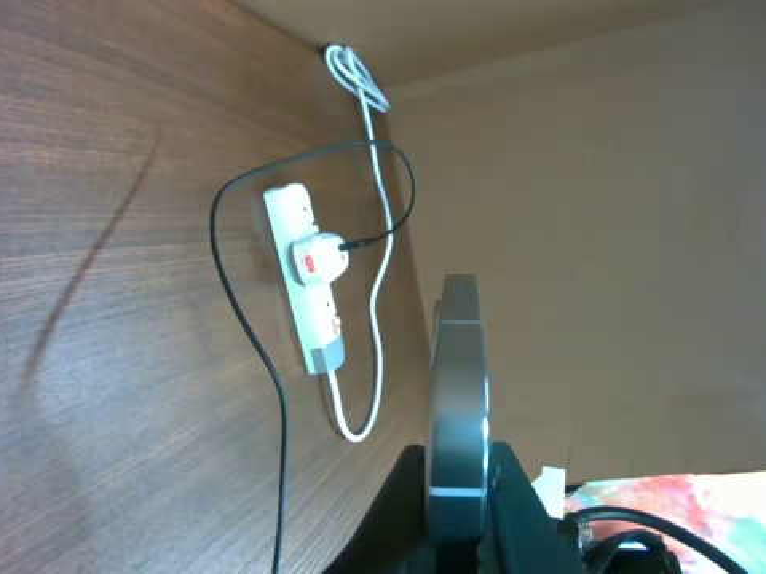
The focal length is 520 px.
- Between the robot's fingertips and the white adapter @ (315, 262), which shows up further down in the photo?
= the robot's fingertips
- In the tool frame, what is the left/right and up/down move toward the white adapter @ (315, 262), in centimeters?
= left: 14, then down: 13
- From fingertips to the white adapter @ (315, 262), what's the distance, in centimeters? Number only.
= 44
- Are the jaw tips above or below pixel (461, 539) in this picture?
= above
